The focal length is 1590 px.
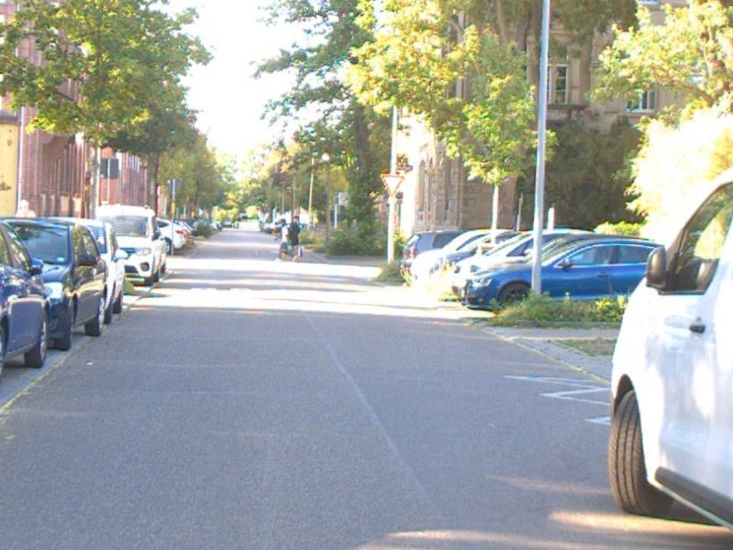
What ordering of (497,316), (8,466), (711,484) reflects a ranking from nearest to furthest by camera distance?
(711,484), (8,466), (497,316)

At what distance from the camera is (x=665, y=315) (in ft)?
28.0

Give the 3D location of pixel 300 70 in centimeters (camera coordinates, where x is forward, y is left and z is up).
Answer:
(7473, 312, 922)

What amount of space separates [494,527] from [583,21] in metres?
60.7

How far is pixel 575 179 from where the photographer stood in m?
68.1

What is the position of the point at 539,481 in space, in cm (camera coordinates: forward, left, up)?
(992, -105, -120)

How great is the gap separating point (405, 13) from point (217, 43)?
14.2 m

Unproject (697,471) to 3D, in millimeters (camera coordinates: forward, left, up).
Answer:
(7940, -1598, -910)

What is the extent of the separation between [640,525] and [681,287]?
1.24 m

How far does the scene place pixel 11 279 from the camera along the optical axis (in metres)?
13.9

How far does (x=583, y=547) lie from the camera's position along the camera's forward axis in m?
7.96

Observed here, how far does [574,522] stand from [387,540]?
1205 mm

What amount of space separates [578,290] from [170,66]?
33.1 feet

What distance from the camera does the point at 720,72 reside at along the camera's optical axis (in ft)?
150

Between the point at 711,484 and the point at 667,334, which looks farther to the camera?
the point at 667,334

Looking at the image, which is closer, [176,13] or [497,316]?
[497,316]

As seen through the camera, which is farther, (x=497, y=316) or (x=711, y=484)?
(x=497, y=316)

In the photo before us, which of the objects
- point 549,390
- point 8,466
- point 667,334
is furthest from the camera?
point 549,390

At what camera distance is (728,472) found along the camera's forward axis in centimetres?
739

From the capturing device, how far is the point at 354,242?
75735mm

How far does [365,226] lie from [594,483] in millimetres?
66410

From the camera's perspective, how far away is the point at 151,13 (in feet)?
106

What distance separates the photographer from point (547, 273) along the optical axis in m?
28.5
